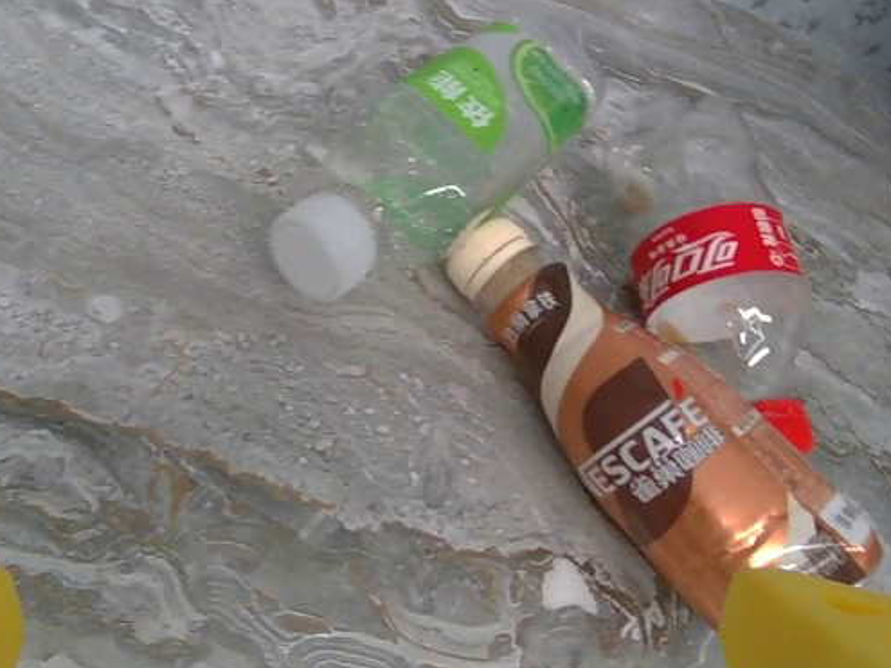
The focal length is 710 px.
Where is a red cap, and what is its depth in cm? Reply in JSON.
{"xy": [789, 409], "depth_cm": 25.5}
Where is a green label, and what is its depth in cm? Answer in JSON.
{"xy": [461, 81], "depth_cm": 24.9}
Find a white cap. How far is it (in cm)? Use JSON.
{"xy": [324, 251], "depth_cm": 21.7}
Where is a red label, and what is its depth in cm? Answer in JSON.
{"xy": [720, 242], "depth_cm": 26.6}
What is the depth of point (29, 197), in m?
0.23
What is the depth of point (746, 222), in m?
0.27
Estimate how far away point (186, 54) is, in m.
0.29
